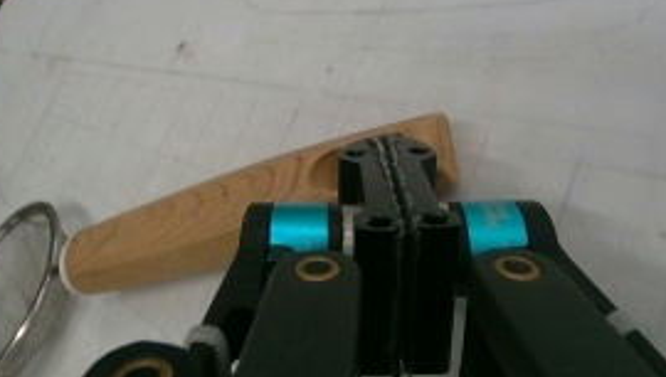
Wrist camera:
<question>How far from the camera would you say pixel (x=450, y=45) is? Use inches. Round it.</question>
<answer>5 in</answer>
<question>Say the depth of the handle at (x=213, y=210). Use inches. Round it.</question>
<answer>5 in</answer>
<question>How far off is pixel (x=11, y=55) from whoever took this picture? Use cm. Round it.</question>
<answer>35 cm</answer>
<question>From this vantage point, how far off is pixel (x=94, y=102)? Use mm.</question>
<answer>236 mm</answer>
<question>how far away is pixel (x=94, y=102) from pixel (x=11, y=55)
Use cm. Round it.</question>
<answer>16 cm</answer>
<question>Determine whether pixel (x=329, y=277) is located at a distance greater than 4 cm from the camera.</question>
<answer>yes</answer>
